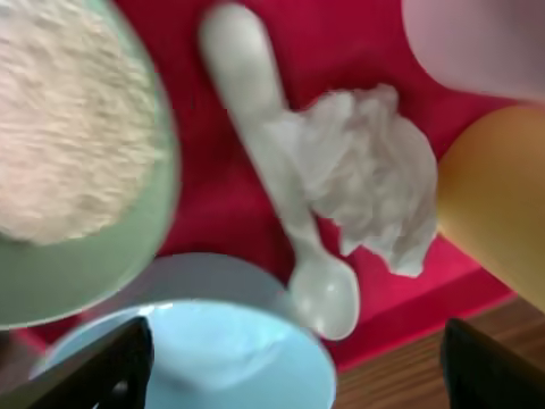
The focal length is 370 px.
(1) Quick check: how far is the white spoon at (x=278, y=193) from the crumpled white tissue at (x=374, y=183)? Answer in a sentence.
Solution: The straight-line distance between the white spoon at (x=278, y=193) and the crumpled white tissue at (x=374, y=183) is 0.042 m.
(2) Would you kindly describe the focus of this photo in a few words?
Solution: Soft and somewhat blurry
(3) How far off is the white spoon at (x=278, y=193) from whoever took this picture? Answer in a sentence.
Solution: The camera sees the white spoon at (x=278, y=193) at a depth of 0.153 m.
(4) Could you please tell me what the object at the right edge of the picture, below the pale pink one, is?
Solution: It is a smooth, rounded yellow-orange object, possibly a cup.
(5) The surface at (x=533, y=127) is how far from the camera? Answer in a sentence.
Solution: From the lens, the surface at (x=533, y=127) is about 0.137 m away.
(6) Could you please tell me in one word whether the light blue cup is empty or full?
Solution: Empty
